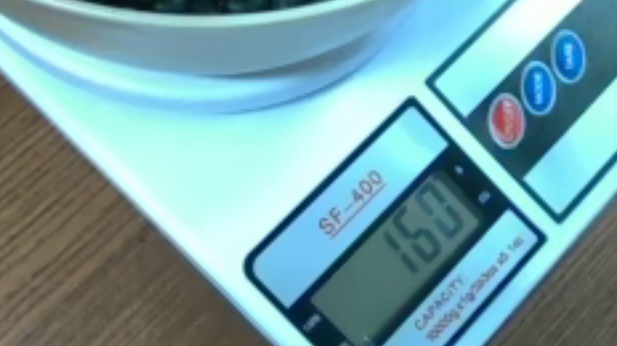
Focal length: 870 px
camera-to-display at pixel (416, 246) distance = 24 centimetres.
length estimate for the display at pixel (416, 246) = 5 centimetres.
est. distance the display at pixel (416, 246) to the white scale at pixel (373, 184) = 2 centimetres.
